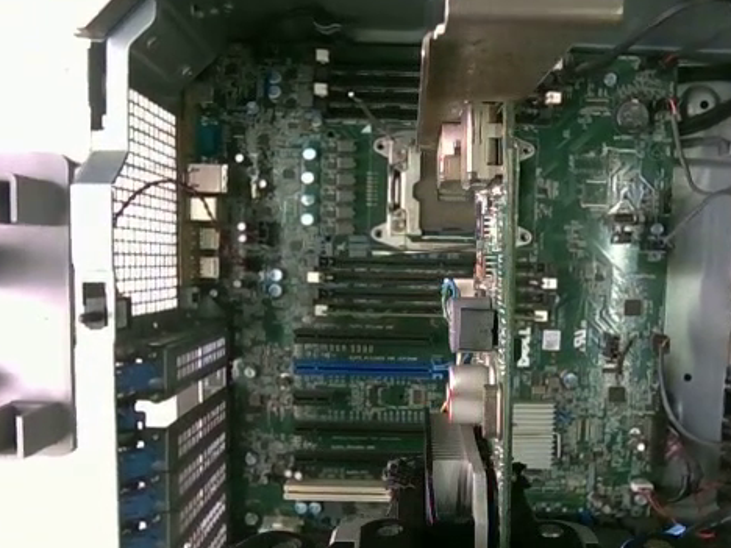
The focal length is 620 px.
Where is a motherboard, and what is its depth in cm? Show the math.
Pixel: (310, 258)
Edges: (208, 289), (663, 289)
Size in pixels = 663 − 208 = 455 px
True size ≈ 29.7 cm
Depth = focal length × true size ÷ size in pixels = 620 × 29.7 ÷ 455 = 40.5 cm
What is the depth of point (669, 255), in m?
0.409
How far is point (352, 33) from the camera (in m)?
0.379
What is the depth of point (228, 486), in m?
0.409
